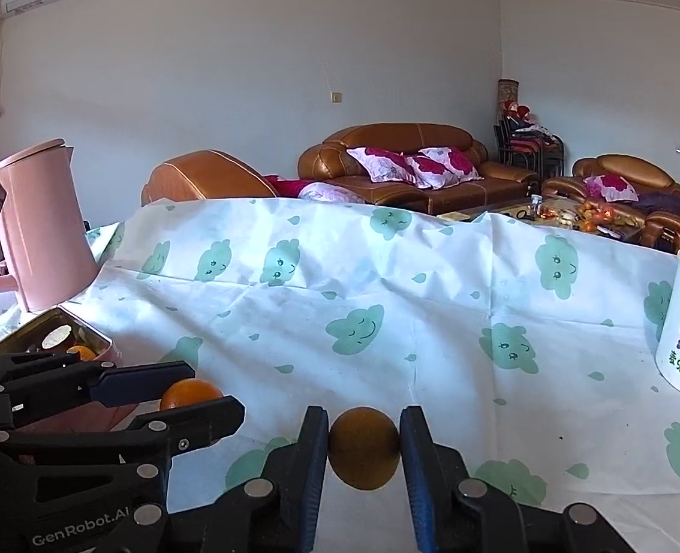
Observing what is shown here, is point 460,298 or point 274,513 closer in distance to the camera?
point 274,513

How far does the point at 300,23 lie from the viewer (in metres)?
2.379

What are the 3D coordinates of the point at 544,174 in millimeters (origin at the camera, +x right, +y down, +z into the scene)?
(2150, -1162, 3416)

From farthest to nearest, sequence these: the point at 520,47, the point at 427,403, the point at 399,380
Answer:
the point at 520,47 → the point at 399,380 → the point at 427,403

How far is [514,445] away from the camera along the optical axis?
16.9 centimetres

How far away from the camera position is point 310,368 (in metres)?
0.251

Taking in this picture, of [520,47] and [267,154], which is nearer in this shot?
[267,154]

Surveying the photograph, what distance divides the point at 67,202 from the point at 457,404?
513mm

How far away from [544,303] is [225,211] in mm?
388

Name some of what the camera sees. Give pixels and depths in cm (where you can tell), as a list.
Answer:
- orange (189, 393): 15.6 cm
- tin (102, 339): 21.8 cm
- pink kettle (39, 228)

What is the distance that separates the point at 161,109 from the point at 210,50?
0.536 metres

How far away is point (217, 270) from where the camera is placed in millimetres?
411

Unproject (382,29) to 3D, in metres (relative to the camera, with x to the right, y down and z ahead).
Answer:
(0.344, -2.268, 2.784)

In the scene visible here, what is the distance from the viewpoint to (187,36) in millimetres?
1962

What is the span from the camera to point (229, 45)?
2.156 metres

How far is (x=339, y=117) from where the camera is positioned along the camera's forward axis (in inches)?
112.50

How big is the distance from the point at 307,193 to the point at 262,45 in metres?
1.646

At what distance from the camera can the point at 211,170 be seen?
4.424ft
